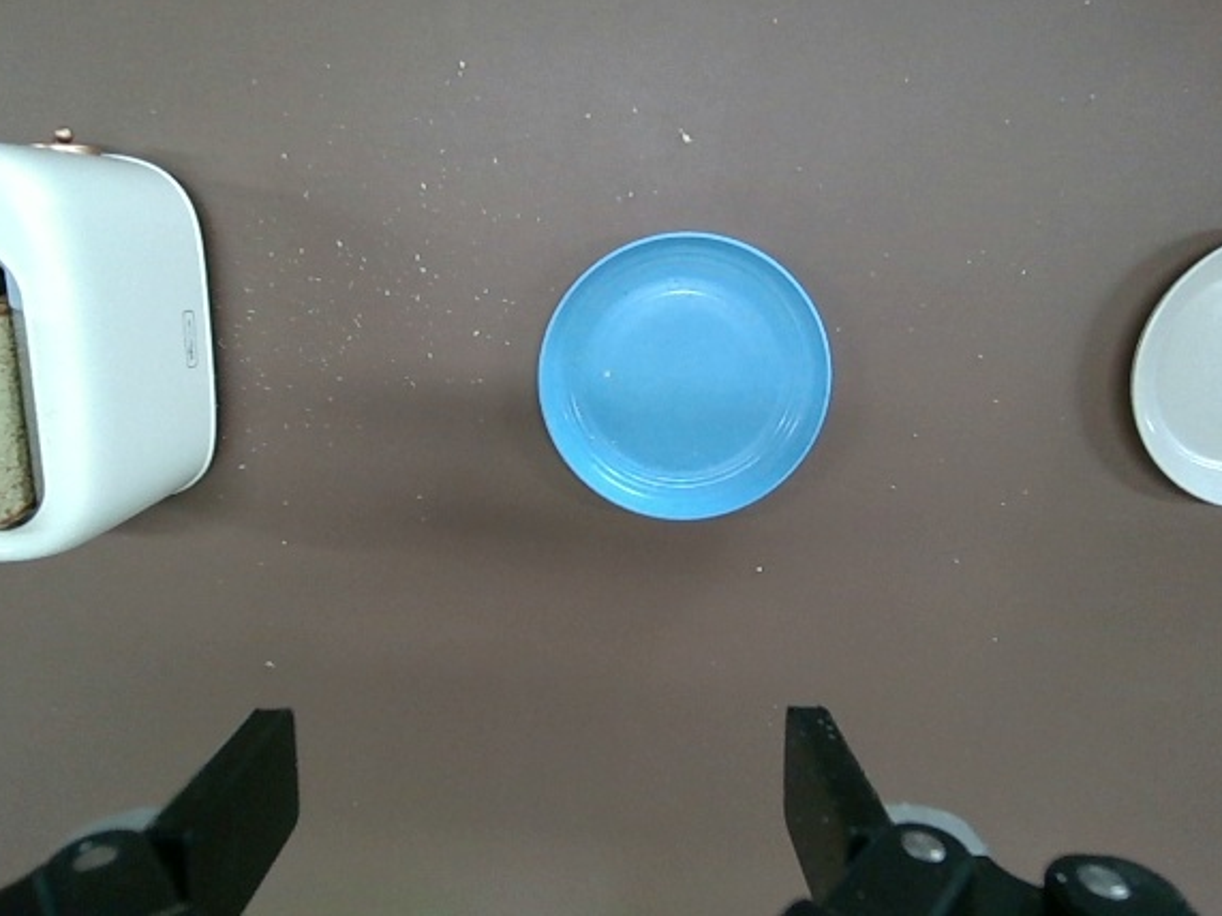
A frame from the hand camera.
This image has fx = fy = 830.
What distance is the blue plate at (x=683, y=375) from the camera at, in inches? 22.8 in
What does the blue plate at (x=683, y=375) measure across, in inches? 7.8 in
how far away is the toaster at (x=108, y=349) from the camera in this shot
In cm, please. 44.9 cm
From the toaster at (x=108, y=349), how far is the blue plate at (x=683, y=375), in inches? 13.9 in
